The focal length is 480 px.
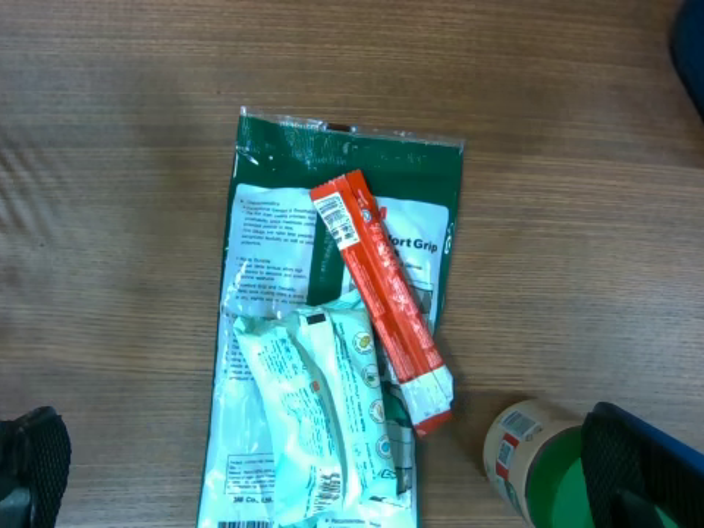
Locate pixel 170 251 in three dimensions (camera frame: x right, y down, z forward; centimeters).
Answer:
(-11.1, -0.8, 28.9)

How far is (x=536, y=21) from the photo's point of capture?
319mm

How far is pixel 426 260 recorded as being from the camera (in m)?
0.288

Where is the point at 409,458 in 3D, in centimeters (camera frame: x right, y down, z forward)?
(3.3, 11.3, 27.7)

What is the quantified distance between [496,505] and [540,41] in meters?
0.303

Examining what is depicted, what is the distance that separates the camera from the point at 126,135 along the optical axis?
0.947 ft

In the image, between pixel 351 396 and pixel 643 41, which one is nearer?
pixel 351 396

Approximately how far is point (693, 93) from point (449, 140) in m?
0.171

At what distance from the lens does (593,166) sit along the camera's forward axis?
12.56 inches

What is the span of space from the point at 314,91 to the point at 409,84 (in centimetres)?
6.2

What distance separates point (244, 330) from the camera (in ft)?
0.819

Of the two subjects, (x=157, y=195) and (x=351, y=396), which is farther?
(x=157, y=195)

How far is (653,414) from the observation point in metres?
0.317

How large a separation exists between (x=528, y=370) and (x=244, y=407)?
18.0 centimetres

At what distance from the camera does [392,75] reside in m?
0.307

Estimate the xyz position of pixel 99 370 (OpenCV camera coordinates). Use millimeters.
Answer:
(-153, 64, 282)

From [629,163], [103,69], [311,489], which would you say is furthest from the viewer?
[629,163]

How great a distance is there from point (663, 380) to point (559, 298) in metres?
0.090

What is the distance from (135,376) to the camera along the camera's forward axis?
0.284 metres

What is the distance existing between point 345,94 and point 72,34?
0.173 m

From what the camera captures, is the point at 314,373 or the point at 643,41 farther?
the point at 643,41

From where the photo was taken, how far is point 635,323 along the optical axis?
12.52 inches

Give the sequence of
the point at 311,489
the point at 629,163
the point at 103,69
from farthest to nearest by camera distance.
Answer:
the point at 629,163 > the point at 103,69 > the point at 311,489
